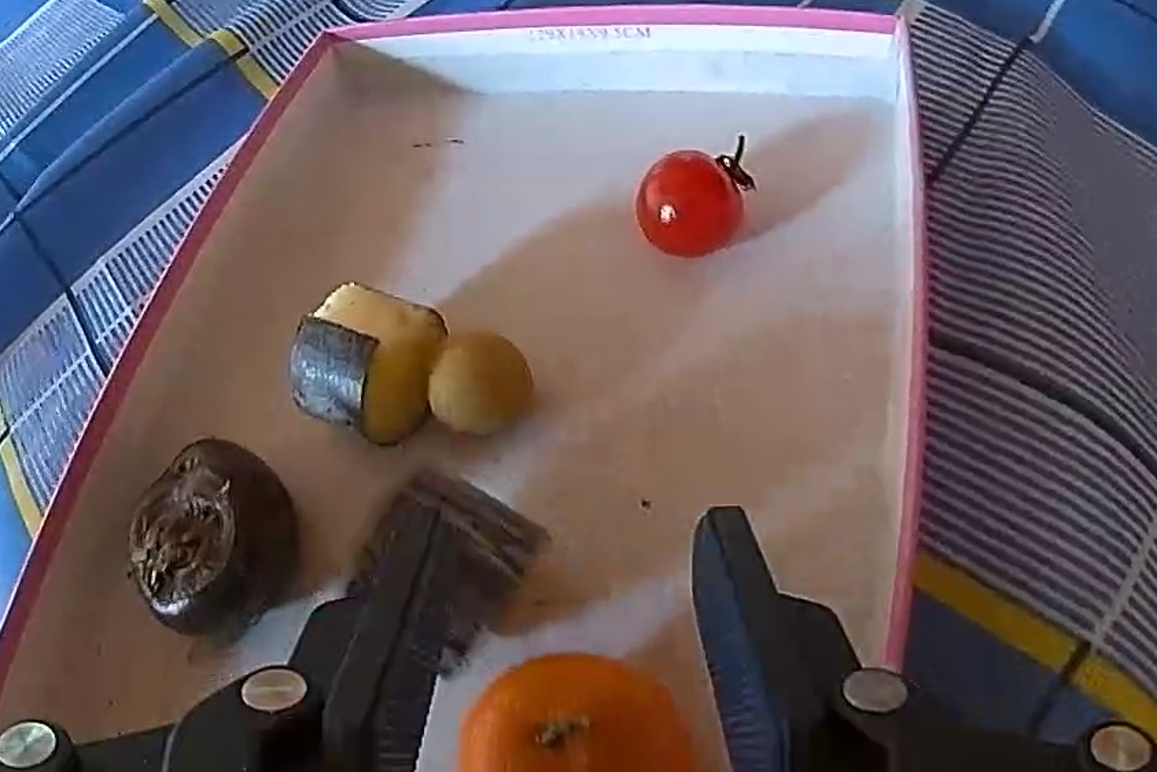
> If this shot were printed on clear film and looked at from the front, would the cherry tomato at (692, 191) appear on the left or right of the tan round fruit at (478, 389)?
Right
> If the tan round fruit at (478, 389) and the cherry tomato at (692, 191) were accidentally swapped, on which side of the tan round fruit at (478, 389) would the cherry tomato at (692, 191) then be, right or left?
Left
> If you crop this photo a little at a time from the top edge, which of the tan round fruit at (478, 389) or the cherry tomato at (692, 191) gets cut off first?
The cherry tomato
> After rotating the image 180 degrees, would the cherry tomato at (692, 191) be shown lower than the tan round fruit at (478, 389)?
Yes
